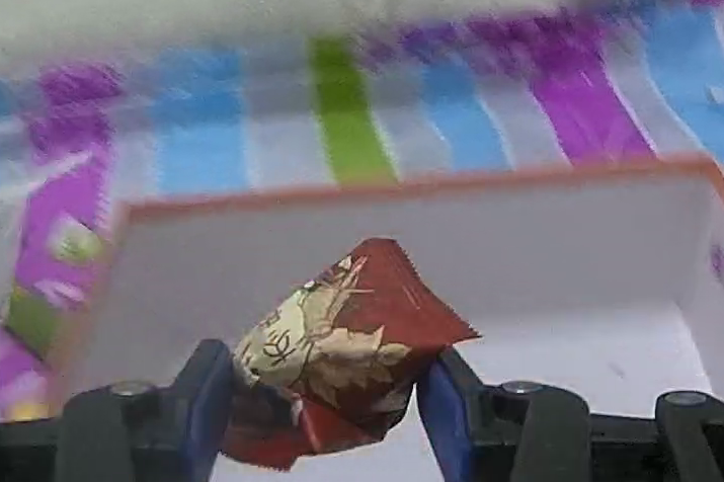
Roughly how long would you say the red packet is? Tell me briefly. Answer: around 0.055m
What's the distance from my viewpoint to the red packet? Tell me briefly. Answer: It's 0.145m away.
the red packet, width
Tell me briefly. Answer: About 0.035m across.
